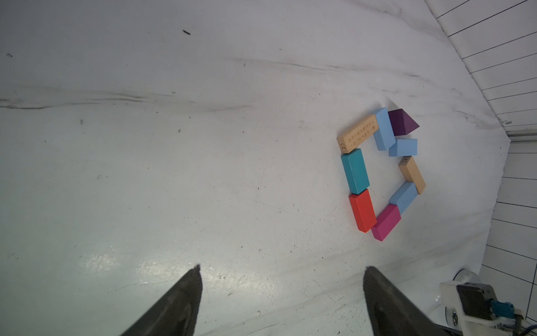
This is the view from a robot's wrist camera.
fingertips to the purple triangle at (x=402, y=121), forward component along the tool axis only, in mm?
~244 millimeters
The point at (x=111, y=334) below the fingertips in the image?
yes
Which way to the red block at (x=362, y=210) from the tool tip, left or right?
right
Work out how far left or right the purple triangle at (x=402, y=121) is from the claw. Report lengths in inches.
8.2 inches to the right
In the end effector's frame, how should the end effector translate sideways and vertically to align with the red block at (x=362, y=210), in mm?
138 millimeters to the right; 103 millimeters down
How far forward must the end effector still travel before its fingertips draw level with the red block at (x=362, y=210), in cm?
~17.4 centimeters
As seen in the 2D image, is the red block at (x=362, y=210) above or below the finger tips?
above
